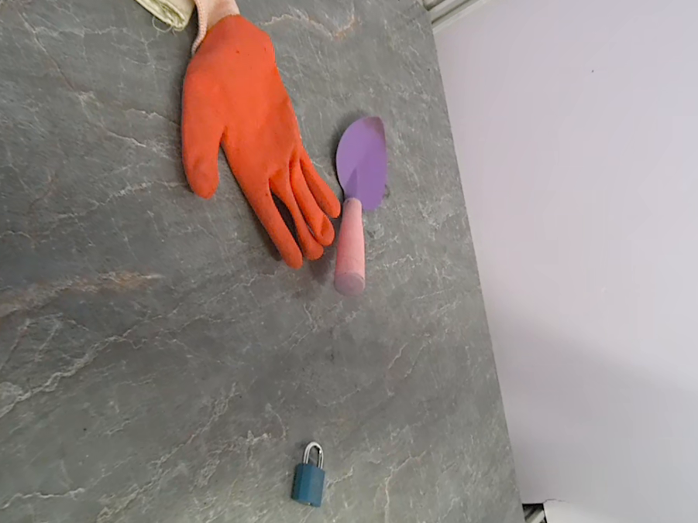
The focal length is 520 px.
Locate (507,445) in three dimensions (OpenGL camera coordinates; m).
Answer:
(0.213, -0.232, -0.670)

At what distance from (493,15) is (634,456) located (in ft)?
2.027

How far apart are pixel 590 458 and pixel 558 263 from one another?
25.6 cm

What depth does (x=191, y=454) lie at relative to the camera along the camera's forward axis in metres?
0.307

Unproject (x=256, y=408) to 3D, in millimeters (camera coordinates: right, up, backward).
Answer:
(-63, -96, -356)

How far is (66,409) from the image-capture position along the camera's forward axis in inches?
10.29

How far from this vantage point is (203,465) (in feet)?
1.022

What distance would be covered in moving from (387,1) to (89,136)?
493 millimetres

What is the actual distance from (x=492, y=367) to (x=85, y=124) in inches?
21.87

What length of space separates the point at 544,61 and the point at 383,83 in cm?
27.3

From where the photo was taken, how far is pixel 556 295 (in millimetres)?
722

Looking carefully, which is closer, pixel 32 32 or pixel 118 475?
pixel 118 475

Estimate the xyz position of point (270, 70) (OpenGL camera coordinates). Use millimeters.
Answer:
(-59, 135, -426)

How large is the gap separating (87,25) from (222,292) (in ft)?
0.549

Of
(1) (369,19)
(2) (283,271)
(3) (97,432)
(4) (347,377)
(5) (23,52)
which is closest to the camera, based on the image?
(3) (97,432)

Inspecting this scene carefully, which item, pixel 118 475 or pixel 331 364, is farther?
pixel 331 364

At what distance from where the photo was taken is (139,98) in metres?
0.350

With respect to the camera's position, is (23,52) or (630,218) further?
(630,218)

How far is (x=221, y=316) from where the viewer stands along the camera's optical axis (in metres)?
0.354

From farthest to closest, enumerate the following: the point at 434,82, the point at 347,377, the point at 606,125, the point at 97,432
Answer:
the point at 434,82 > the point at 606,125 > the point at 347,377 > the point at 97,432

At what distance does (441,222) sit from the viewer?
675mm

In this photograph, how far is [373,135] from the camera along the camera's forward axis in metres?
0.551

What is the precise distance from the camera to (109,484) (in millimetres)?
266
